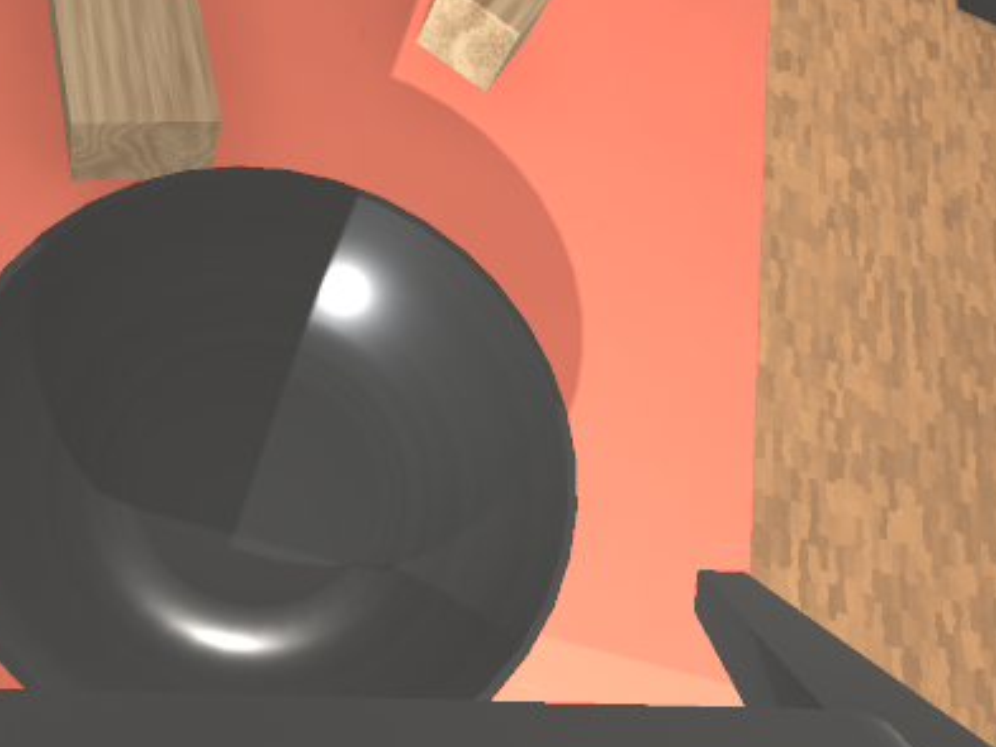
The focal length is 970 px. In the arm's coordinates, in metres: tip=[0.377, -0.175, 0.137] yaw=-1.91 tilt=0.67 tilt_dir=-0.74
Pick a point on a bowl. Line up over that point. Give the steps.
Bowl: at (254, 449)
Spot straight below the gripper: (211, 681)
Error right in the picture ≈ 0.008 m
Error up in the picture ≈ 0.072 m
Picture right, in the arm's axes = (cos(yaw), sin(yaw)) = (cos(-1.91), sin(-1.91)) = (-0.333, -0.943)
Picture up, in the arm's axes = (-sin(yaw), cos(yaw)) = (0.943, -0.333)
Move = error right · picture right + error up · picture up = 0.008 · (-0.333, -0.943) + 0.072 · (0.943, -0.333) = (0.065, -0.032) m
New position = tip + move = (0.377, -0.175) + (0.065, -0.032) = (0.442, -0.207) m
Length of the move = √(0.065² + (-0.032)²) = 0.072 m
Lined up to begin with (within 0.02 m)? 0.072 ≥ 0.02, so no
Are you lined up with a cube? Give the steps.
Cube: at (485, 13)
Spot straight below the gripper: (211, 681)
Error right in the picture ≈ 0.076 m
Error up in the picture ≈ 0.242 m
Picture right, in the arm's axes = (cos(yaw), sin(yaw)) = (cos(-1.91), sin(-1.91)) = (-0.333, -0.943)
Picture up, in the arm's axes = (-sin(yaw), cos(yaw)) = (0.943, -0.333)
Move = error right · picture right + error up · picture up = 0.076 · (-0.333, -0.943) + 0.242 · (0.943, -0.333) = (0.203, -0.152) m
New position = tip + move = (0.377, -0.175) + (0.203, -0.152) = (0.580, -0.327) m
Length of the move = √(0.203² + (-0.152)²) = 0.254 m
Lined up (within 0.02 m)? 0.254 ≥ 0.02, so no
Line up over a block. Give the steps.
Block: at (130, 54)
Spot straight below the gripper: (211, 681)
Error right in the picture ≈ -0.046 m
Error up in the picture ≈ 0.190 m
Picture right, in the arm's axes = (cos(yaw), sin(yaw)) = (cos(-1.91), sin(-1.91)) = (-0.333, -0.943)
Picture up, in the arm's axes = (-sin(yaw), cos(yaw)) = (0.943, -0.333)
Move = error right · picture right + error up · picture up = -0.046 · (-0.333, -0.943) + 0.190 · (0.943, -0.333) = (0.194, -0.020) m
New position = tip + move = (0.377, -0.175) + (0.194, -0.020) = (0.571, -0.195) m
Length of the move = √(0.194² + (-0.020)²) = 0.195 m
Lined up to begin with (within 0.02 m)? 0.195 ≥ 0.02, so no
